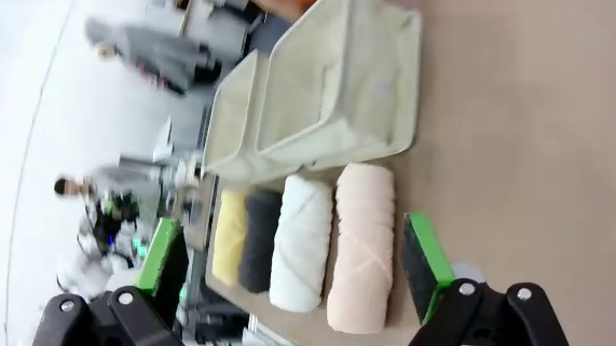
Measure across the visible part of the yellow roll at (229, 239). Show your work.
Physical size ~ 22.4 cm
Opposite edges: (223, 282), (237, 192)
Apparent size = sqrt((237 - 223)**2 + (282 - 192)**2) = 91 px
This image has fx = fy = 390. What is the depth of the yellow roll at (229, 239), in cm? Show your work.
Depth = focal length * physical size / apparent size = 390 * 22.4 / 91 = 96.0 cm
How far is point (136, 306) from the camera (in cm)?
8.7
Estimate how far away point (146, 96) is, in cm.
492.4
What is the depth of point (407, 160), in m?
0.512
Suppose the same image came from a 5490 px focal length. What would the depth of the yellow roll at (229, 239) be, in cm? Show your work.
Depth = focal length * physical size / apparent size = 5490 * 22.4 / 91 = 1351.4 cm
